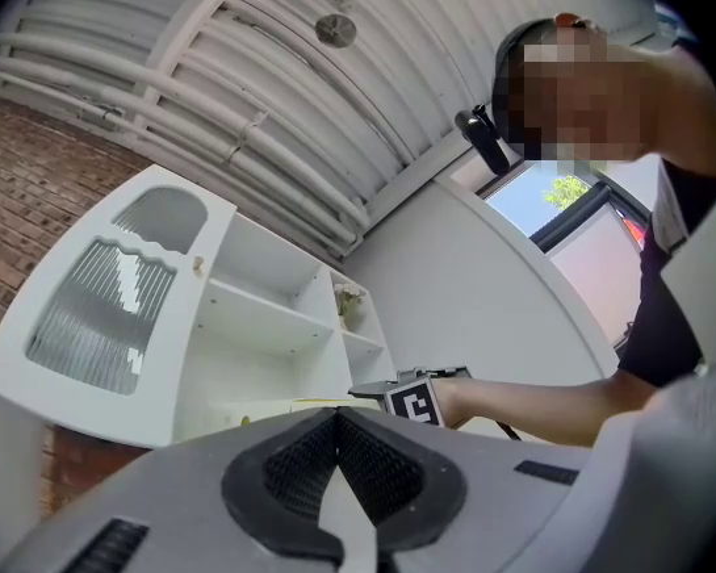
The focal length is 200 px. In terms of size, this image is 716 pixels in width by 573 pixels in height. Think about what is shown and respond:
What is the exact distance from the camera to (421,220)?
1.50 m

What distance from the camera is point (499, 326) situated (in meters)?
0.88

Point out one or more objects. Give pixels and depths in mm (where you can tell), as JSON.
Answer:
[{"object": "glass-fronted cabinet door", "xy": [105, 309]}, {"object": "shelf", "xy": [263, 317], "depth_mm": 494}]

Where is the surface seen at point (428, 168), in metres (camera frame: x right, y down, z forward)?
(0.586, -0.957, 1.481)

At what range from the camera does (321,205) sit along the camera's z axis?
149.7cm

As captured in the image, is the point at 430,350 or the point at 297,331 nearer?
the point at 297,331

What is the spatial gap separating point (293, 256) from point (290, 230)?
0.79 metres

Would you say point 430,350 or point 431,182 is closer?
point 430,350

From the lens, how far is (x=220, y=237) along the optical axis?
441 millimetres

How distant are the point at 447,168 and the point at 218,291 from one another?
182.3 cm

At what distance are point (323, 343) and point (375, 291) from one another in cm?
91.6

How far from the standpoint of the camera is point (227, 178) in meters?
1.00

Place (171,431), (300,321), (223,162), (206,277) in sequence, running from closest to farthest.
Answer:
1. (171,431)
2. (206,277)
3. (300,321)
4. (223,162)

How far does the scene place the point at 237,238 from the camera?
64.4cm

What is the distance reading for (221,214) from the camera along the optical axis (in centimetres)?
49.3

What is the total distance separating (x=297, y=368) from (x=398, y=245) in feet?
3.96

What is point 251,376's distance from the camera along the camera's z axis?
1.730 ft

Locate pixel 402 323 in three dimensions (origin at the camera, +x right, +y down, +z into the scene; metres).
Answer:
(0.286, 0.235, 1.236)
